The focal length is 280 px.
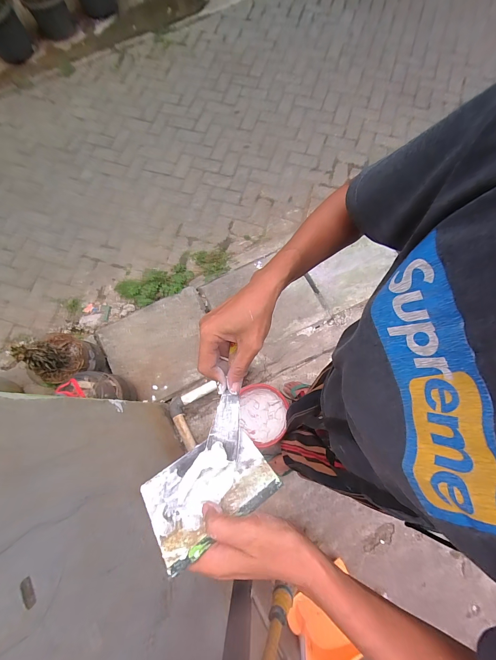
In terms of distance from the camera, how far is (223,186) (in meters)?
1.74

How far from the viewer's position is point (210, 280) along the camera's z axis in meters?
1.55

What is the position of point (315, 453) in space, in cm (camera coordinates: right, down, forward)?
(16.7, 30.8, 70.5)

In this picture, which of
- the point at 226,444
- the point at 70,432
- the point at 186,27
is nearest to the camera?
the point at 226,444

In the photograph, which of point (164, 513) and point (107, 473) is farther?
point (107, 473)

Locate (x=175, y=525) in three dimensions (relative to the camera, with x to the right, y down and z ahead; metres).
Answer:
(-0.066, 0.177, 0.257)

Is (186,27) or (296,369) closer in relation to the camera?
(296,369)

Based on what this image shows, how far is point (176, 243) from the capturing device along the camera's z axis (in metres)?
1.65

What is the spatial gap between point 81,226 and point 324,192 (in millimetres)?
1471

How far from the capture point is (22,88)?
5.984 ft

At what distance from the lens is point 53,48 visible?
1.88 meters

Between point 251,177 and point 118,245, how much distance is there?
0.91m

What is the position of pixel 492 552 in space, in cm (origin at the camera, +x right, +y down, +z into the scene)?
(15.9, 14.5, 18.5)

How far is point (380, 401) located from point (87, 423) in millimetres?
684

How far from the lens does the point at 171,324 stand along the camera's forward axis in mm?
1437

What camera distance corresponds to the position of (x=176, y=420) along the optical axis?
1.21 metres

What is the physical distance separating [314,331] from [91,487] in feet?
3.74

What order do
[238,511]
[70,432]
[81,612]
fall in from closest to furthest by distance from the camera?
[238,511]
[81,612]
[70,432]

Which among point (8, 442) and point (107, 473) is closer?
point (8, 442)

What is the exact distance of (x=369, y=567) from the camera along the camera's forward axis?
3.473 feet

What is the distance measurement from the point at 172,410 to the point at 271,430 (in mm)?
436

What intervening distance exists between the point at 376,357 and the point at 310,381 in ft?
3.31

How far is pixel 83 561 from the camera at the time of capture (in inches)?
18.39
